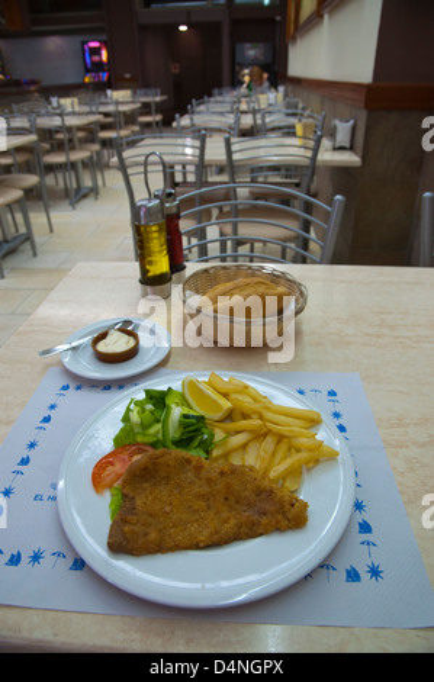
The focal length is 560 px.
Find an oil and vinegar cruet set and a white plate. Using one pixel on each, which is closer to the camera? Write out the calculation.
Oil and vinegar cruet set: pixel (158, 237), depth ≈ 85.4 cm
White plate: pixel (209, 563), depth ≈ 48.2 cm
Depths: 48.2 < 85.4
Closer: white plate
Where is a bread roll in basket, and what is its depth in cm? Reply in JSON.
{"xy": [243, 303], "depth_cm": 75.0}
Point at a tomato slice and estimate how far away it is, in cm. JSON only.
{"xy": [115, 465], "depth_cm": 56.7}
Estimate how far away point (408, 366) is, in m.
0.742
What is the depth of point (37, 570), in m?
0.499
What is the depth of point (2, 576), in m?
0.496
